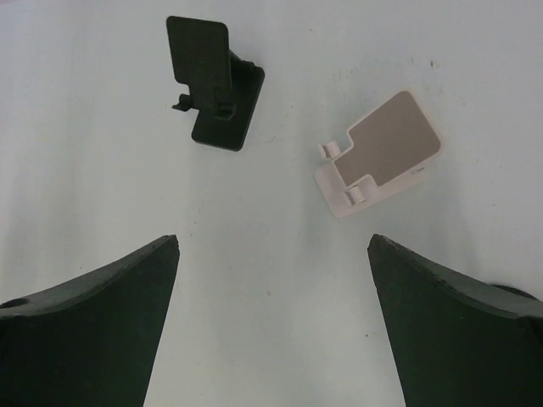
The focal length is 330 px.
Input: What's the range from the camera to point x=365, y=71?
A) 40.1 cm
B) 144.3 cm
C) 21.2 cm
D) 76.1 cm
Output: A
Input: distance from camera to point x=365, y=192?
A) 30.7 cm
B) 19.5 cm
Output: A
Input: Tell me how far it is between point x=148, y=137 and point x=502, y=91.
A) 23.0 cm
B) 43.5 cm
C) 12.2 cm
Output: B
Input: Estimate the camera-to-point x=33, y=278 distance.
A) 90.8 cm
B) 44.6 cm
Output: B
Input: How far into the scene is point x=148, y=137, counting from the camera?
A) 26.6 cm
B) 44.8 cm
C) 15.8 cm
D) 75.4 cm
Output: B
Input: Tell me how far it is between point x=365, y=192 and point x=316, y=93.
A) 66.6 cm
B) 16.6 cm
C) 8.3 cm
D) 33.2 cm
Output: B
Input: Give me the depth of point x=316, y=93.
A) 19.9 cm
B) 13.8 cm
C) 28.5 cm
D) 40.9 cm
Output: D
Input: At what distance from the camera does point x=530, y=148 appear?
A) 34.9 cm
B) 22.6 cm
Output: A
